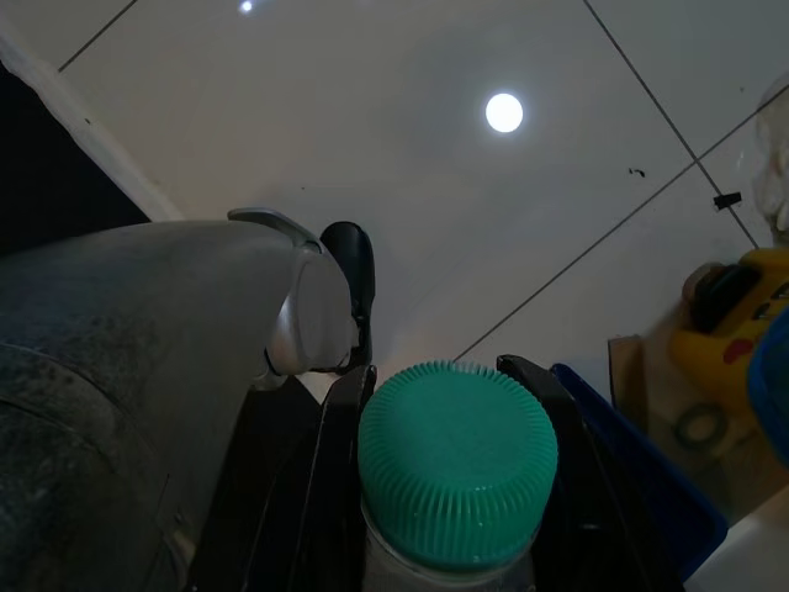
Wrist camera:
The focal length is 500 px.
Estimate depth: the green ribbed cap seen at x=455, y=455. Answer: 2.6 inches
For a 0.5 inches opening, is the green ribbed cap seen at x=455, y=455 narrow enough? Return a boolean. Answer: False
